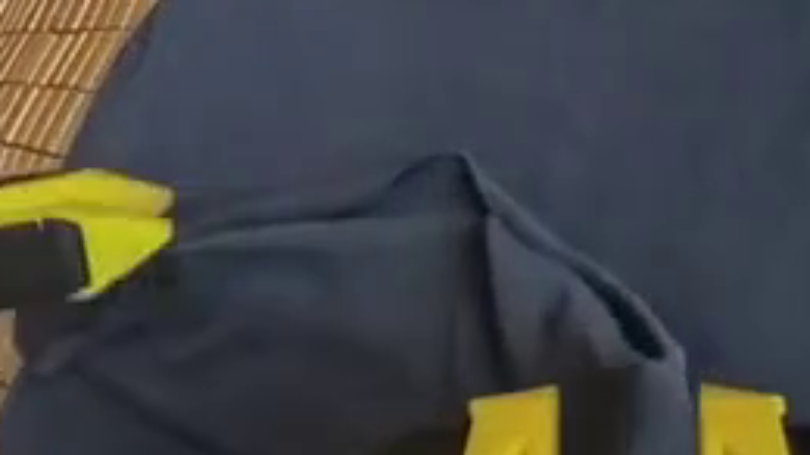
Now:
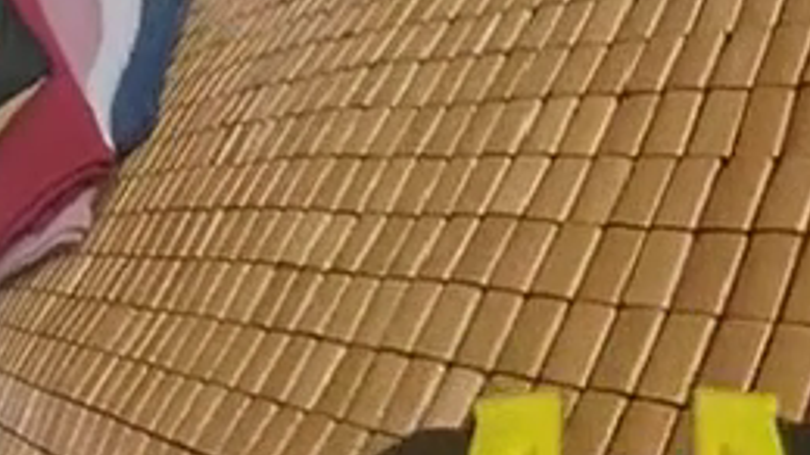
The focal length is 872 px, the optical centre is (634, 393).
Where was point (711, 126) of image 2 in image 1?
out of view
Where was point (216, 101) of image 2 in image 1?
out of view
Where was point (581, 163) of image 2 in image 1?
out of view
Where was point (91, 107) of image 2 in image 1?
out of view
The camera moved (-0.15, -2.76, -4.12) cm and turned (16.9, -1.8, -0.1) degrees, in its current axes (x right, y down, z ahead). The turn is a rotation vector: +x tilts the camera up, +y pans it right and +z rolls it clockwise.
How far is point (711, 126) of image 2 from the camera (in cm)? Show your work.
In image 1: out of view, so can't triangulate
Estimated depth ≈ 41.0 cm
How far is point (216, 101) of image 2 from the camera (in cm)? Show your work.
In image 1: out of view, so can't triangulate
Estimated depth ≈ 70.1 cm
